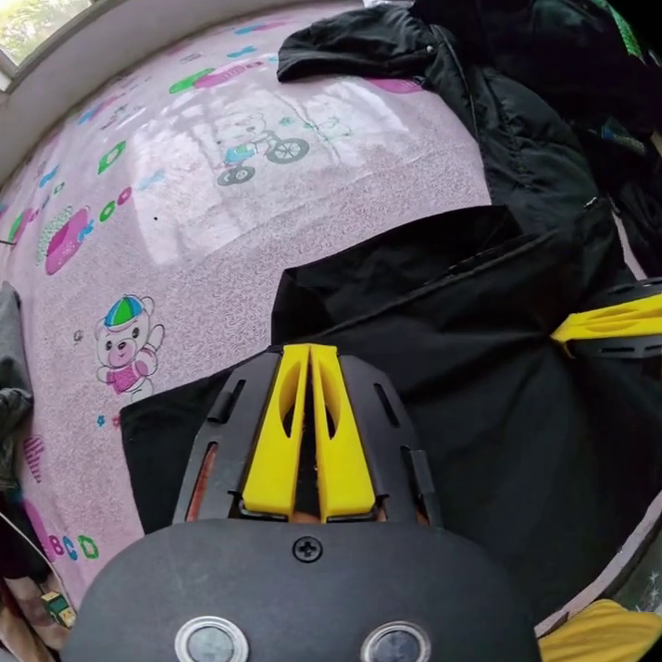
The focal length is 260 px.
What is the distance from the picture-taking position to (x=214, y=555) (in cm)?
3.8

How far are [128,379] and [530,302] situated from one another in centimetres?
39.2

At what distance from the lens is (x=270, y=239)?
0.258 meters

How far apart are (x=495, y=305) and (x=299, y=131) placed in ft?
1.096

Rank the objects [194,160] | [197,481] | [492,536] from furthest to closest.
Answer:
[194,160] → [492,536] → [197,481]

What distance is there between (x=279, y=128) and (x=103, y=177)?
1.205 feet

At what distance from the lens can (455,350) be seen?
0.579 feet

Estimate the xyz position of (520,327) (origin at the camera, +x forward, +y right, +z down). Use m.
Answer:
(0.178, 0.151, -0.006)

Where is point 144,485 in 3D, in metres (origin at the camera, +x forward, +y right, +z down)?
(0.159, -0.156, 0.130)

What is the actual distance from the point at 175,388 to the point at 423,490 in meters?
0.217

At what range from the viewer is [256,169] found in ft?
0.948

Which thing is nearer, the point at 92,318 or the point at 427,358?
the point at 427,358

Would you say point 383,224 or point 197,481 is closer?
point 197,481

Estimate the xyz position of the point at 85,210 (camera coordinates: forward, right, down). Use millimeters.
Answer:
(314, -440, -237)

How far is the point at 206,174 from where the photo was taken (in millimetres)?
295

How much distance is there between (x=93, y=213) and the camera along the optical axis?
0.307m

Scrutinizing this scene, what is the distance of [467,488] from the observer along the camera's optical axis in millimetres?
157

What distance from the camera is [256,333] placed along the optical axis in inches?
9.13

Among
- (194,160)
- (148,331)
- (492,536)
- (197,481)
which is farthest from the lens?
(194,160)

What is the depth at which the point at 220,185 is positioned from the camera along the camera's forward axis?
0.938 ft

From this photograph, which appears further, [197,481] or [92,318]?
[92,318]

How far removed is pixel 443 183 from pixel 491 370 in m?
0.223

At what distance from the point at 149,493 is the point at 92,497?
162mm
